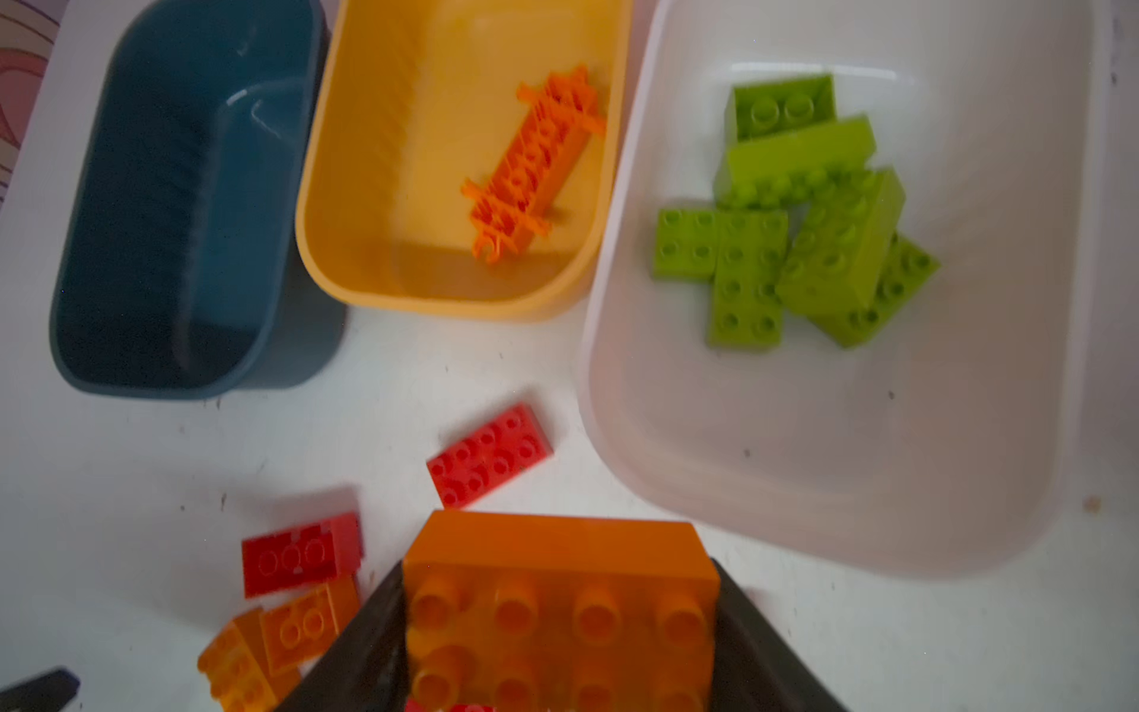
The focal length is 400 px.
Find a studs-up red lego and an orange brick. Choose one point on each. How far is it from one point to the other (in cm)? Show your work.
Studs-up red lego: pixel (504, 448), depth ≈ 21.5 cm
Orange brick: pixel (563, 614), depth ≈ 7.7 cm
Difference across the image ≈ 2.6 cm
Depth difference = 21.5 - 7.7 = 13.8 cm
Straight-line distance = sqrt(difference across the image^2 + depth difference^2) = sqrt(2.6^2 + 13.8^2) = 14.0 cm
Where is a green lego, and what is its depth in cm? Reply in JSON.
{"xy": [828, 277], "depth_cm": 16.7}
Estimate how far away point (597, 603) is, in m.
0.07
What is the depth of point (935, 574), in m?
0.13
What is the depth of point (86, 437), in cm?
30.7
